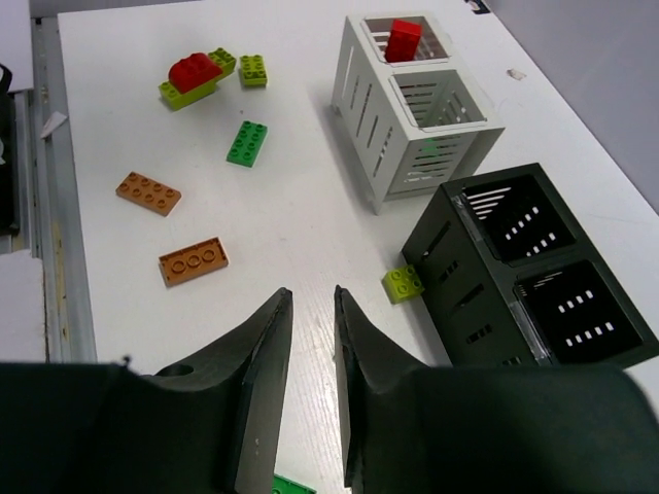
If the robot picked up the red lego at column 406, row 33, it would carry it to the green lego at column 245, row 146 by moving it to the left in the frame.
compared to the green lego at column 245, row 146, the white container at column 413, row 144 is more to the right in this shot.
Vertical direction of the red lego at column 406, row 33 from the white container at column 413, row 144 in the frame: up
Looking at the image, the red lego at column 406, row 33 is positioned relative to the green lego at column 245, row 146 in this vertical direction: up.
